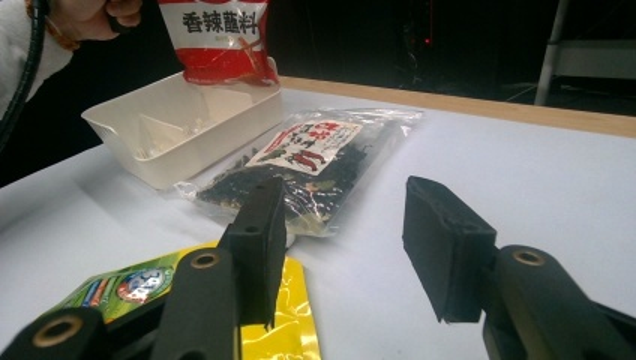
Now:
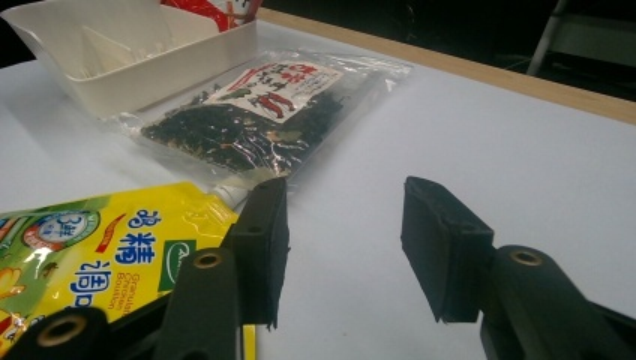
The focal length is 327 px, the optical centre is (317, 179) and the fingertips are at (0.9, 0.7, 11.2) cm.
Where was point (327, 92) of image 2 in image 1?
[351, 143]
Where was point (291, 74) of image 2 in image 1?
[318, 132]
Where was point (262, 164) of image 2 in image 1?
[306, 212]
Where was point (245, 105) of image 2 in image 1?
[283, 163]
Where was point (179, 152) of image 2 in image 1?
[231, 209]
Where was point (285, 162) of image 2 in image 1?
[325, 208]
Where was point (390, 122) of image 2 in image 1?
[411, 163]
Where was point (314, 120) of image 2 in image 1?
[344, 169]
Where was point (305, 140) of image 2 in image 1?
[339, 187]
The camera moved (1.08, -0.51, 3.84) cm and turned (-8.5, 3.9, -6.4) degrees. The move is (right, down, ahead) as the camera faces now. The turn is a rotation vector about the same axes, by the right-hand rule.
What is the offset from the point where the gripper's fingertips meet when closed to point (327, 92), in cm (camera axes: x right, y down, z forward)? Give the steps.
Same point in image 1: (351, 143)
Lens distortion: small
Without the rotation = (351, 143) rotated by (8.5, -3.9, 6.4) degrees = (336, 96)
Disparity in x = 336 − 327 = 9 px, too small to triangulate
Depth ≈ 31.7 cm
Right of the camera = (x − centre x) × depth ÷ focal length = (327 − 317) × 31.7 ÷ 327 = 1.0 cm
Down from the camera = (y − centre y) × depth ÷ focal length = (92 − 179) × 31.7 ÷ 327 = -8.4 cm
From the fingertips = (right, down, depth) − fingertips = (1.0, -8.4, 31.7) − (0.9, 0.7, 11.2) = (0.1, -9.1, 20.5) cm
Between the fingers? no
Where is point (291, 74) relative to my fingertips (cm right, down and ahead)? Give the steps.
Same point in image 1: (318, 132)
Lens distortion: small, but there's too little parallax to triangulate reliably
Depth ≈ 33.8 cm
Right of the camera = (x − centre x) × depth ÷ focal length = (291 − 317) × 33.8 ÷ 327 = -2.7 cm
Down from the camera = (y − centre y) × depth ÷ focal length = (74 − 179) × 33.8 ÷ 327 = -10.9 cm
From the fingertips = (right, down, depth) − fingertips = (-2.7, -10.9, 33.8) − (0.9, 0.7, 11.2) = (-3.6, -11.6, 22.6) cm
Between the fingers? no
